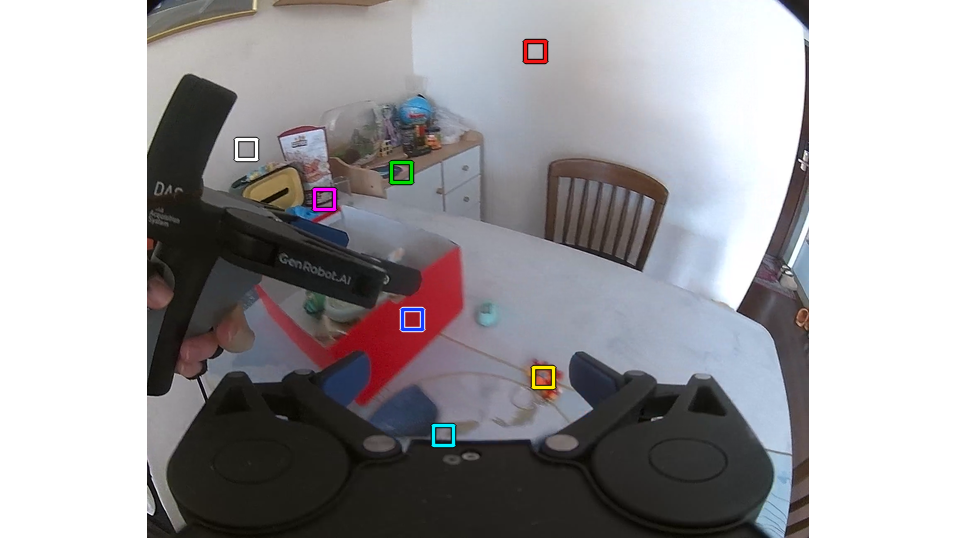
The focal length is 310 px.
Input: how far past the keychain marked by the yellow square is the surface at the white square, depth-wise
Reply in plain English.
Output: Around 34.1 cm deeper.
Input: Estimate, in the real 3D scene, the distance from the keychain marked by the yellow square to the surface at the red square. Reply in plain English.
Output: Close to 111.9 cm.
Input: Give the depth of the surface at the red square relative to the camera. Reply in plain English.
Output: 93.3 cm, roughly.
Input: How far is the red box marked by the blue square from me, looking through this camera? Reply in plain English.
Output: Looks like 35.2 cm.
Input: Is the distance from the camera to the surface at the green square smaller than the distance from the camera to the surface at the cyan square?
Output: no
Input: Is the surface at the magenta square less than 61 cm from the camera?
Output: no
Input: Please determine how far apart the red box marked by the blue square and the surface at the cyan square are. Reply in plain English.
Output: Close to 13.7 cm.
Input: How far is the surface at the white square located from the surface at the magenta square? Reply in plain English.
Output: Best guess: 32.2 cm.
